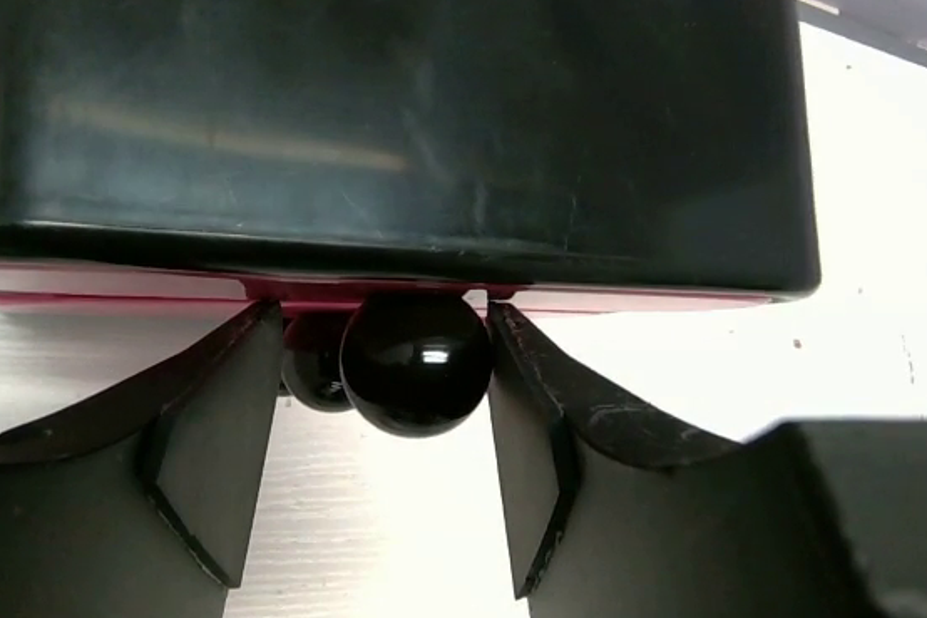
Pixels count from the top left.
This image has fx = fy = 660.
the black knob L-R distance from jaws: 0.007 m to the right
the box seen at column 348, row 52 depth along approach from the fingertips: 0.010 m
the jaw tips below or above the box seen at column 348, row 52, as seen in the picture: below
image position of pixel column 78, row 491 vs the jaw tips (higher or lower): lower
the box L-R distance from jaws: 0.004 m to the left
